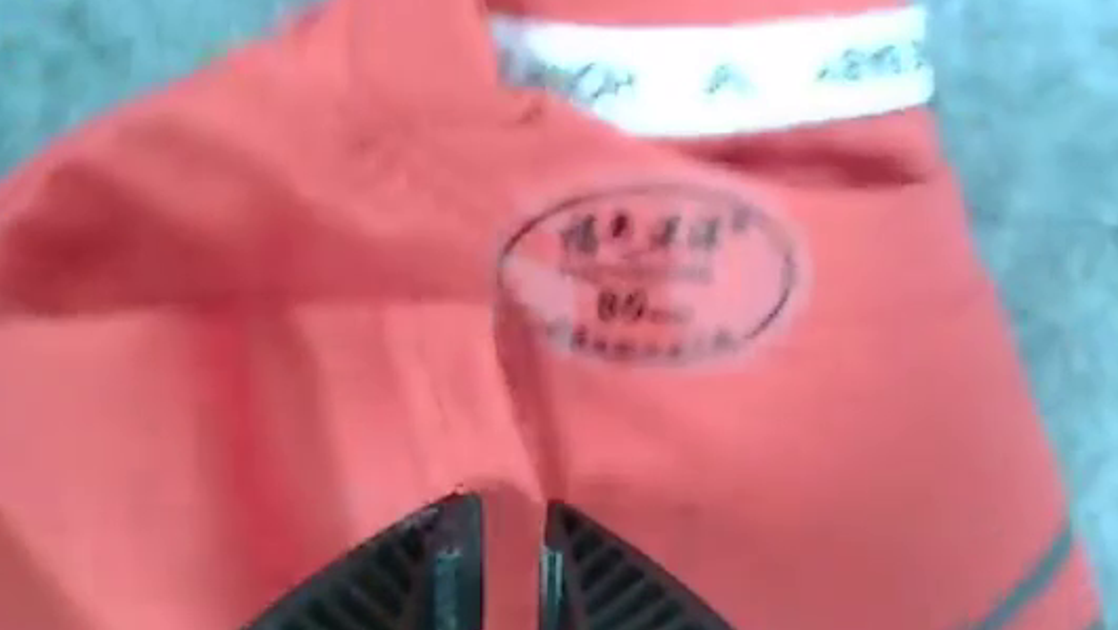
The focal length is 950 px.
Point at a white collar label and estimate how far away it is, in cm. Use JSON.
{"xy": [700, 70], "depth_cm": 12.3}
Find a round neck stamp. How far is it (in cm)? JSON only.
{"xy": [647, 274], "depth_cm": 13.0}
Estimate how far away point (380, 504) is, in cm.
13.8
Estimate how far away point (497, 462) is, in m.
0.14
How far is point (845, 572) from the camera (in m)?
0.14
